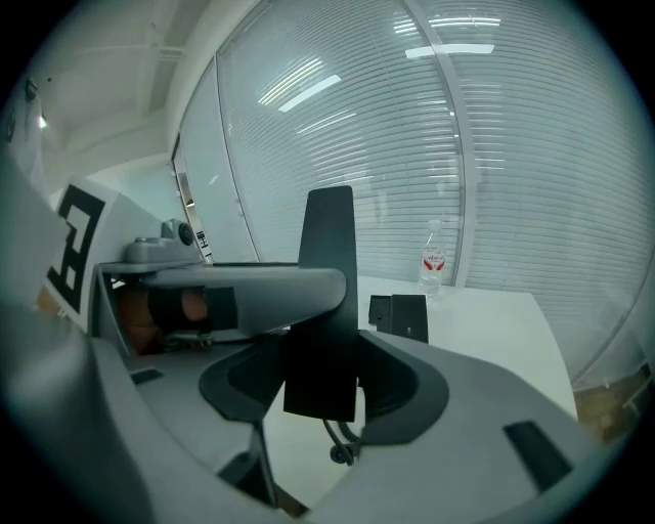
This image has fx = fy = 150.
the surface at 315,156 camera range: 0.51 m
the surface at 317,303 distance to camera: 0.08 m
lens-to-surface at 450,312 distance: 0.34 m
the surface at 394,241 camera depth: 0.51 m
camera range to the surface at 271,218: 0.78 m
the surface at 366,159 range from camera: 0.44 m
